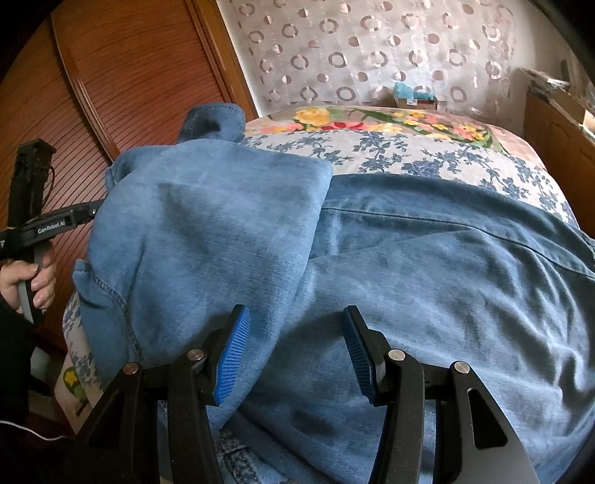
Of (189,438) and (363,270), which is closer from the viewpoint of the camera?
(189,438)

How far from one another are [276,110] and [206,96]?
1.094m

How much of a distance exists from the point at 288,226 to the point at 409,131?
833 mm

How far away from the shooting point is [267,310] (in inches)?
4.93

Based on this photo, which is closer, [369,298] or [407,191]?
[369,298]

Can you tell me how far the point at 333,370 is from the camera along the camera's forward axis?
0.113m

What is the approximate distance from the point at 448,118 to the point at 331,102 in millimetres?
1036

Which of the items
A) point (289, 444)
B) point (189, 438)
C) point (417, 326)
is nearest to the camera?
point (189, 438)

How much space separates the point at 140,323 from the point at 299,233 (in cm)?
12.7

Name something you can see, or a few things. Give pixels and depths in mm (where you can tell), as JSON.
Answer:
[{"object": "wooden wardrobe", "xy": [130, 75]}, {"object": "blue-flowered sheet", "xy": [408, 153], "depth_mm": 233}]

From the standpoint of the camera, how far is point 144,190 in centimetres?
17.4

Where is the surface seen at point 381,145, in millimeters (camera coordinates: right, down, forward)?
(107, -140, 257)

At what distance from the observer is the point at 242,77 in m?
1.528

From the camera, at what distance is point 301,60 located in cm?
129.6

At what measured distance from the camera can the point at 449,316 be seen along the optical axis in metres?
0.111

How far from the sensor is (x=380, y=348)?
8.1 cm

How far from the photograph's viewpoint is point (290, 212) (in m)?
0.159

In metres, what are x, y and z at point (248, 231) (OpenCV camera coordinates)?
(-0.032, -0.016, 0.150)
